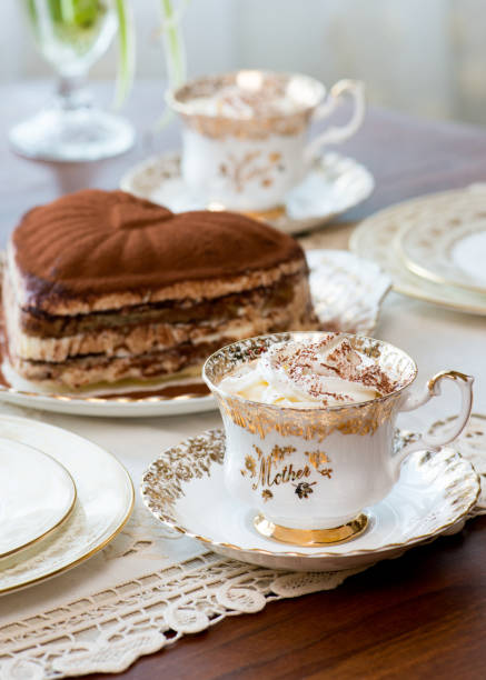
The picture puts the white porcelain teacup near 321,443 at a depth of fifty-eight centimetres.
The picture puts the heart-shaped tiramisu cake near 141,288 at a depth of seventy-four centimetres.
The picture puts the white saucer near 235,530 at a depth of fifty-nine centimetres.
The picture puts the second teacup in background near 256,135 at a depth of ninety-eight centimetres.
The picture puts the gold foot of cup near 311,533 at a depth of fifty-nine centimetres.
